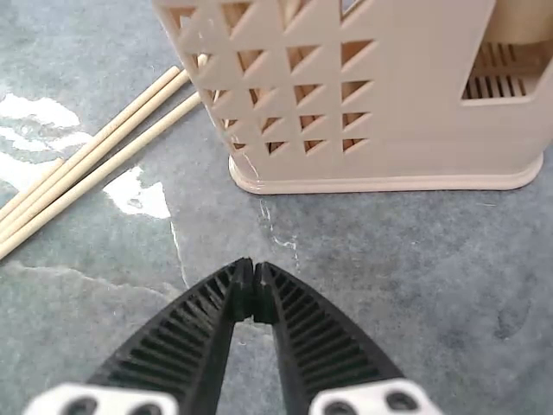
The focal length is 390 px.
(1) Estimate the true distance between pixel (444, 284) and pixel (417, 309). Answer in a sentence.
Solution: The distance from pixel (444, 284) to pixel (417, 309) is 1.5 cm.
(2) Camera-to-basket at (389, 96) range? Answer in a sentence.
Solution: The picture puts the basket at (389, 96) at a depth of 12.8 cm.
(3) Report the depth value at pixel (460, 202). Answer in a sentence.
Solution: Pixel (460, 202) lies at roughly 17.6 cm from the camera.
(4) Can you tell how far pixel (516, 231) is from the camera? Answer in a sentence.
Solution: The estimated depth of pixel (516, 231) from the camera is 16.7 cm.
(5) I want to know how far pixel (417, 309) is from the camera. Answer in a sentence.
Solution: Pixel (417, 309) is at a depth of 15.8 cm.
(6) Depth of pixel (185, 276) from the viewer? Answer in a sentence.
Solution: The estimated depth of pixel (185, 276) from the camera is 17.9 cm.
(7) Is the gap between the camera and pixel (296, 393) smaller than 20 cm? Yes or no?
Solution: yes
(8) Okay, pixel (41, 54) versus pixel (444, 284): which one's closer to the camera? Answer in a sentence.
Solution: The nearer to the camera, of pixel (41, 54) and pixel (444, 284), is pixel (444, 284).
